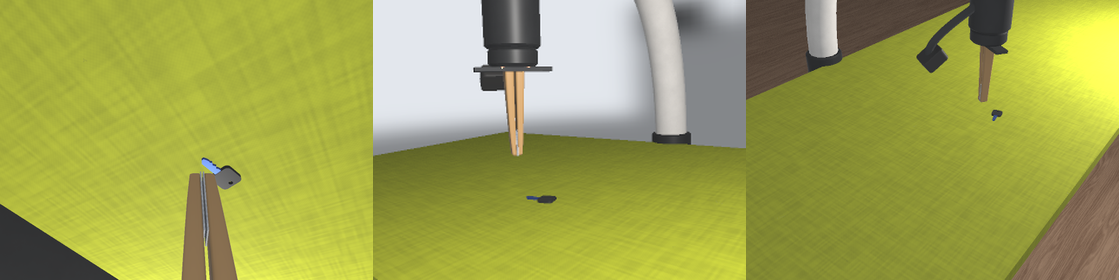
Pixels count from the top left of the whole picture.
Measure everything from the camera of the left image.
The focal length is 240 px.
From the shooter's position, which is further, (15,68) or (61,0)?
(15,68)

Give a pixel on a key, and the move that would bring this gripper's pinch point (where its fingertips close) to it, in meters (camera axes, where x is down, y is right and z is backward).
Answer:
[223, 174], offset (0.007, 0.023, -0.068)

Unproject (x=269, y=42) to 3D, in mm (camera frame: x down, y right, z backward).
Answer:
(-59, 50, -145)

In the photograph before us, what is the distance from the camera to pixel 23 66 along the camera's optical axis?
158 millimetres

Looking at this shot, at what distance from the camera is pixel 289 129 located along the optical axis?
7.14 inches

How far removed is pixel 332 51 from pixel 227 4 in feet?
0.231

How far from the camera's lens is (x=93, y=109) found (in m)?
0.176

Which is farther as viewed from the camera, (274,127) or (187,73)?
(274,127)

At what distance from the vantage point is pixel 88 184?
8.78 inches

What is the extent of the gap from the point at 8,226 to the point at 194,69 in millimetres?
573

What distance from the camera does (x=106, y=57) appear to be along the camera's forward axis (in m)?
0.153

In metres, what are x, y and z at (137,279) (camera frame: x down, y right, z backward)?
(0.192, -0.067, -0.334)

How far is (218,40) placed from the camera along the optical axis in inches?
5.71

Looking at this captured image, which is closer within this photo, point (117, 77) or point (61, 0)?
point (61, 0)

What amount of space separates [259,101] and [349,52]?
5.9 centimetres

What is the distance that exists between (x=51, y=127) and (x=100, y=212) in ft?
0.346

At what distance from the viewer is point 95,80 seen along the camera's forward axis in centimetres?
16.3

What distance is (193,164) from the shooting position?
0.205m
